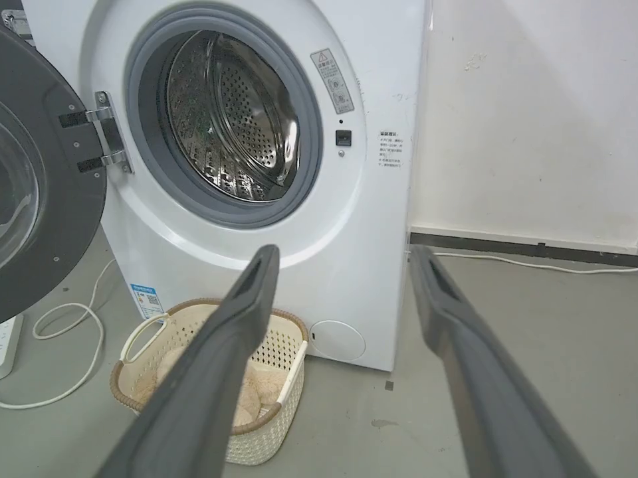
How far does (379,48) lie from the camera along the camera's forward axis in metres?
0.372

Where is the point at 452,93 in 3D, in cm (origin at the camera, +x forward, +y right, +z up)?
(84.6, 35.6, 38.8)

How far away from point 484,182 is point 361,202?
0.633 m

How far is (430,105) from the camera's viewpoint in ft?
2.875

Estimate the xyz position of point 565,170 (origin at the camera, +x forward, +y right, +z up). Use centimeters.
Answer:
(84.7, 67.3, 18.8)

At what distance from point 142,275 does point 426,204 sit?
80.5 centimetres

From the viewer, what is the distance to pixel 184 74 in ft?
1.948

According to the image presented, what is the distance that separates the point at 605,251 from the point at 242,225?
3.382 feet

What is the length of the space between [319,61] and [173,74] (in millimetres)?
301

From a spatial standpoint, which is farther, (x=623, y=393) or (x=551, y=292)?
(x=551, y=292)

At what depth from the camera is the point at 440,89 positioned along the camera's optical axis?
33.44 inches

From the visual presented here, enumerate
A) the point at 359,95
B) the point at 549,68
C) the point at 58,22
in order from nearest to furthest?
the point at 359,95, the point at 58,22, the point at 549,68

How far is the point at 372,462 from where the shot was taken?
1.767 ft

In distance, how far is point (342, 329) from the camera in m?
0.625

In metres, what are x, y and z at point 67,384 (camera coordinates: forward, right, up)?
(0.708, -0.537, -0.312)

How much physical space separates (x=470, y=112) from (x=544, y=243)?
0.463 m

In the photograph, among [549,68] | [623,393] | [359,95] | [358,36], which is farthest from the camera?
[549,68]

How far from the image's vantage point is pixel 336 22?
1.226 ft

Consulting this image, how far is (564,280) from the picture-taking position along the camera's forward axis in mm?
892

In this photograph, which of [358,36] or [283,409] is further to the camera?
[283,409]

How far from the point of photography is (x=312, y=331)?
2.137ft

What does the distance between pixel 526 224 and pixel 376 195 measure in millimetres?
733

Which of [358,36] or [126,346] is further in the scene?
[126,346]
